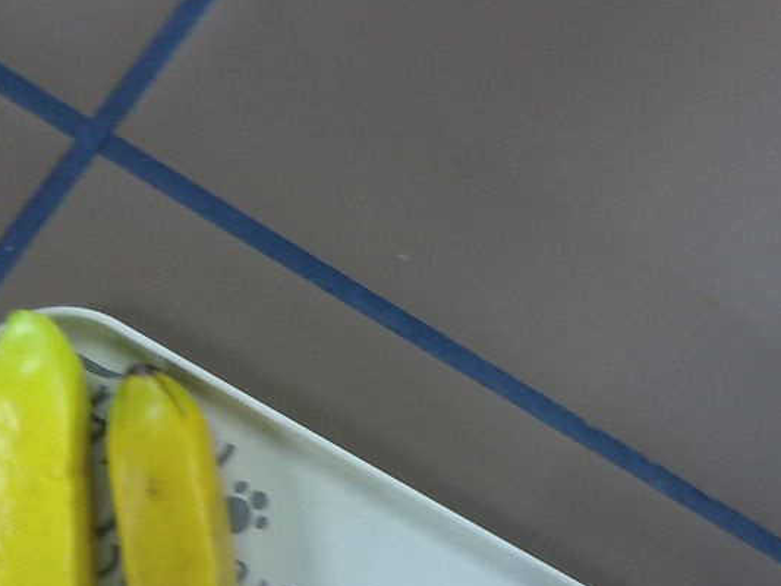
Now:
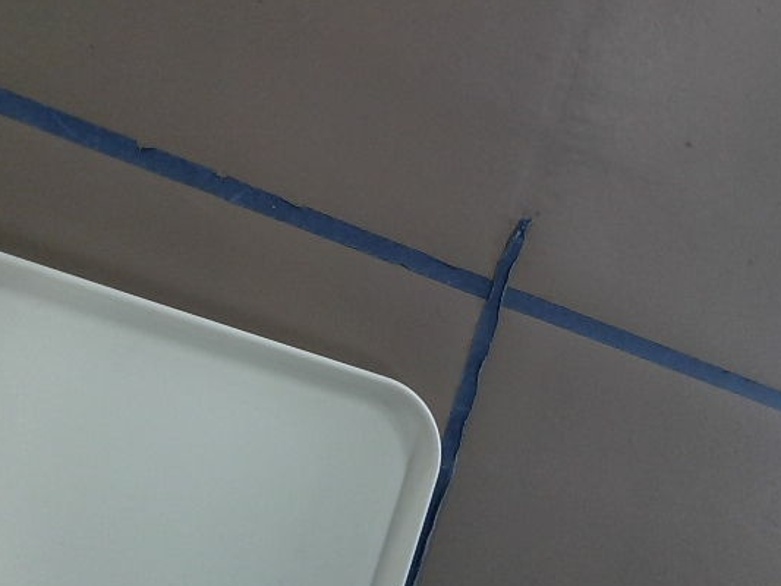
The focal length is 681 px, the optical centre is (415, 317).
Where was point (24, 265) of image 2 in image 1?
[491, 539]
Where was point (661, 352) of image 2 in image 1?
out of view
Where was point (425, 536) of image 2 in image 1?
out of view
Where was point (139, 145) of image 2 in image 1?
[595, 430]
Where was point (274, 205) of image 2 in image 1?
[701, 501]
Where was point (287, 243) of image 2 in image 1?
[707, 541]
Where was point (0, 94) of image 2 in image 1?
[490, 369]
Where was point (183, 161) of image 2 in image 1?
[629, 449]
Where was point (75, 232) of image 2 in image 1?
[530, 507]
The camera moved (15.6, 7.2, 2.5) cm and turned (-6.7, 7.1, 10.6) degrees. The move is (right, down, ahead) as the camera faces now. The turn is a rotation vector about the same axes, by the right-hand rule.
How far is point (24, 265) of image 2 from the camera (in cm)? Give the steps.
Same point in image 1: (491, 539)
Lens distortion: small
Corrected for the turn = (491, 539) rotated by (6.7, -7.1, -10.6) degrees = (436, 443)
Disparity in x = 436 - 24 = 412 px
Pixels from centre = 436 - 415 = 21 px
Depth = (focal length · move right - pixels from centre · move ahead) / disparity = (681 · 15.6 - 21 · 2.5) / 412 = (10623.6 - 52.5) / 412 = 10571.1 / 412 = 25.7 cm
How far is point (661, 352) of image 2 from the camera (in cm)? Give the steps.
Same point in image 1: out of view, so can't triangulate
Depth by eye ≈ 34.8 cm
